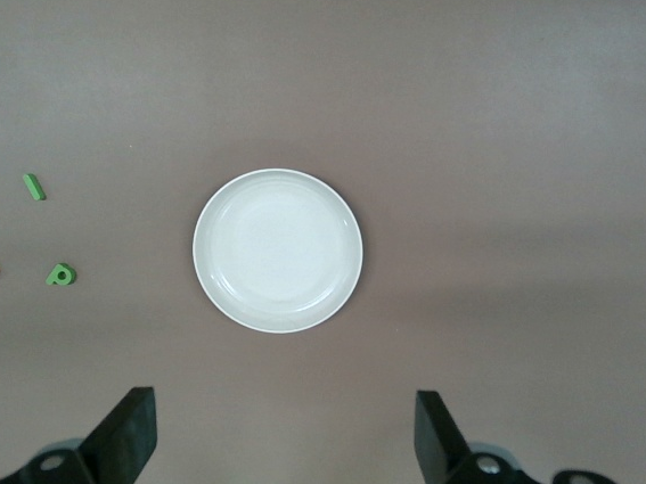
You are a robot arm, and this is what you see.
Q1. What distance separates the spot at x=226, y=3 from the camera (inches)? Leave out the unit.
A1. 18.8

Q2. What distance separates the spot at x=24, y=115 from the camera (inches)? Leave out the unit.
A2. 19.8

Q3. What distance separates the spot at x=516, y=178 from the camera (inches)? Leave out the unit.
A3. 20.5

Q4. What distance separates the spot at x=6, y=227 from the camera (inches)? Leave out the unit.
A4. 20.9

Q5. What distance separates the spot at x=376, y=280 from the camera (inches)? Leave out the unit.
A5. 21.5

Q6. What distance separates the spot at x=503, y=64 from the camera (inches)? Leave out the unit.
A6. 19.3

